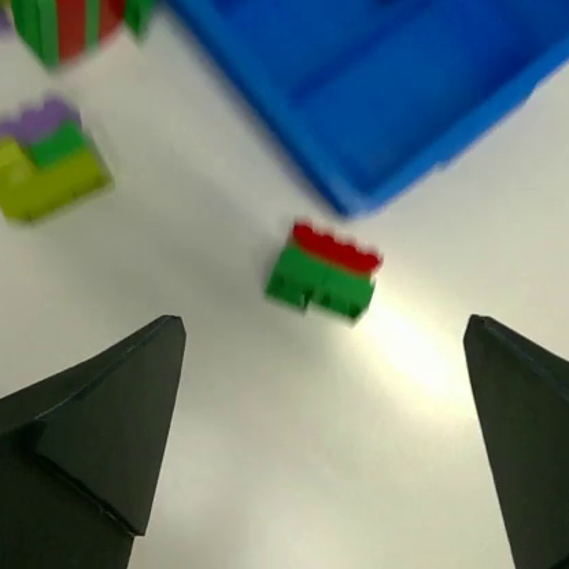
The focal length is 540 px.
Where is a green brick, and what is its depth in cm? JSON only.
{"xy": [66, 139], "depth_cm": 33.5}
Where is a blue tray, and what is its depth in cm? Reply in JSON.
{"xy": [373, 82], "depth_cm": 38.1}
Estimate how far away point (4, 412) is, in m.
0.082
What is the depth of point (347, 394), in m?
0.373
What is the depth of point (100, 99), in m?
0.367
